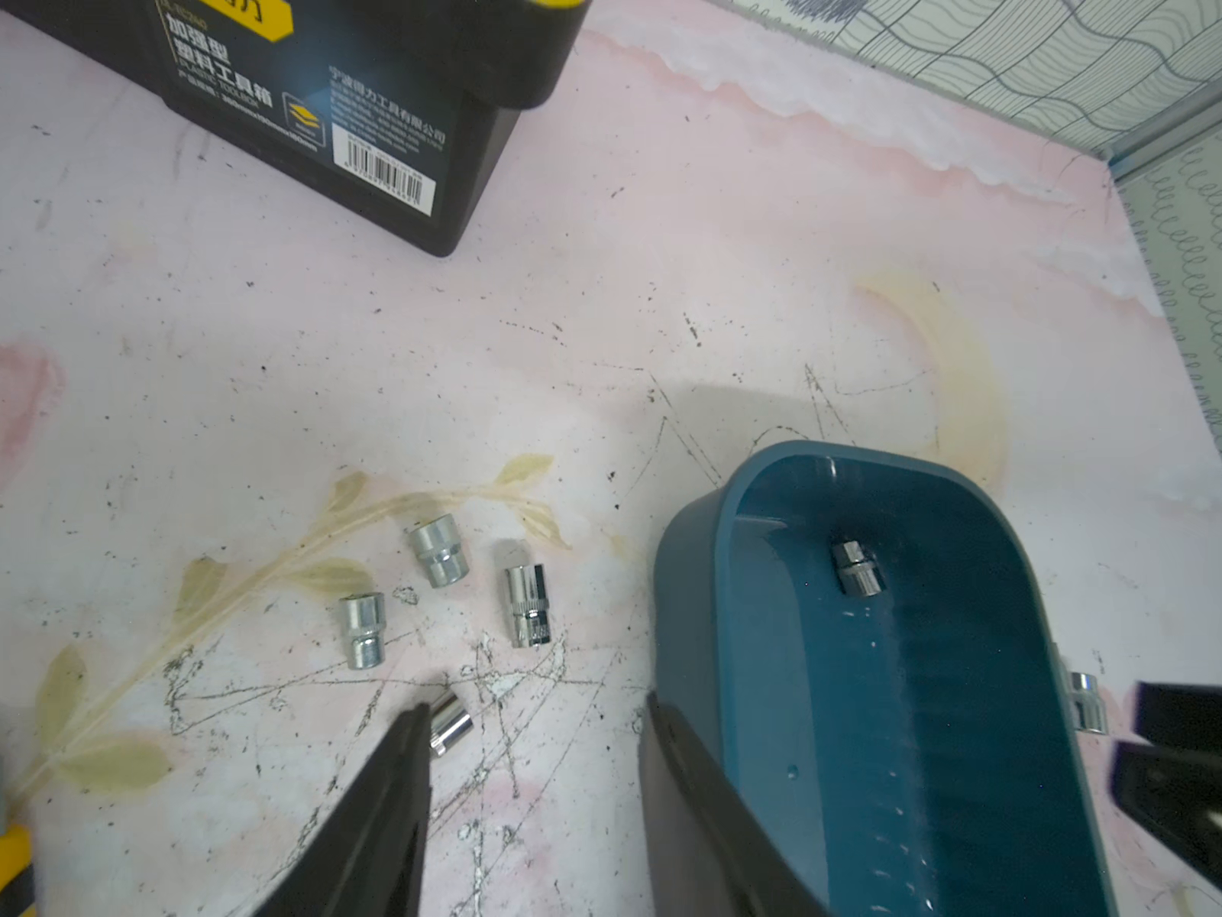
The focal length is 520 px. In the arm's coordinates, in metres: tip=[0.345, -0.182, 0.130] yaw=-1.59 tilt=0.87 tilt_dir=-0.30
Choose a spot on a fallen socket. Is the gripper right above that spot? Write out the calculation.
Fallen socket: pixel (449, 726)
Spot straight below the gripper: (447, 695)
Gap right in the image ~ 0.001 m
Gap up in the image ~ -0.009 m
Image right, in the arm's axes = (cos(yaw), sin(yaw)) = (cos(-1.59), sin(-1.59)) = (-0.019, -1.000)
Image up, in the arm's axes = (-sin(yaw), cos(yaw)) = (1.000, -0.019)
Move = gap right * image right + gap up * image up = 0.001 * (-0.019, -1.000) + (-0.009) * (1.000, -0.019) = (-0.009, -0.001) m
Goal = tip + move = (0.345, -0.182) + (-0.009, -0.001) = (0.336, -0.183) m
Distance to move = sqrt((-0.009)**2 + (-0.001)**2) = 0.009 m
Lined up (within 0.02 m)? 0.009 < 0.02, so yes
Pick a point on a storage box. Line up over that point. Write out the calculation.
Storage box: pixel (886, 714)
Spot straight below the gripper: (447, 695)
Gap right in the image ~ 0.214 m
Gap up in the image ~ -0.012 m
Image right, in the arm's axes = (cos(yaw), sin(yaw)) = (cos(-1.59), sin(-1.59)) = (-0.019, -1.000)
Image up, in the arm's axes = (-sin(yaw), cos(yaw)) = (1.000, -0.019)
Move = gap right * image right + gap up * image up = 0.214 * (-0.019, -1.000) + (-0.012) * (1.000, -0.019) = (-0.016, -0.214) m
Goal = tip + move = (0.345, -0.182) + (-0.016, -0.214) = (0.329, -0.396) m
Distance to move = sqrt((-0.016)**2 + (-0.214)**2) = 0.215 m
Lined up to begin with (within 0.02 m)? 0.215 >= 0.02, so no
